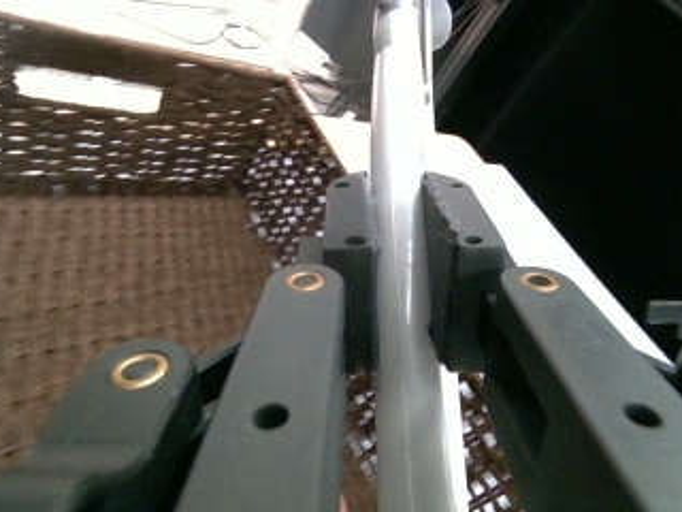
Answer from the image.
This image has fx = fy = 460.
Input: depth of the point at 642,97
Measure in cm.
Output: about 122.3 cm
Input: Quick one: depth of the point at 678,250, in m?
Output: about 1.176 m
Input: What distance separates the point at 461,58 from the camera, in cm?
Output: about 154.7 cm
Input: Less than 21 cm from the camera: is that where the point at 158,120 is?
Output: no
